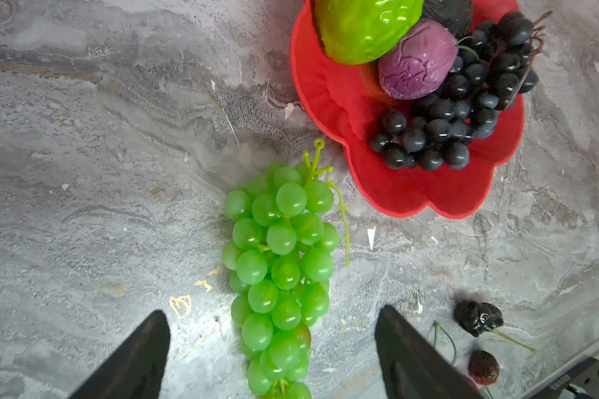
[request] The small purple ball @ column 414, row 66: nearer than 40 cm to the end effector's fingertips?
[reply] Yes.
[request] remaining TCP advance to the bumpy lime-green ball @ column 369, row 1 (centimetres)? Reply in plain English.
[reply] 13.4 cm ahead.
[request] Along the approach direction, how far must the gripper still advance to reach the red fruit bowl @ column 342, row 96 (centimetres)? Reply in plain English.
[reply] About 17.6 cm, forward only.
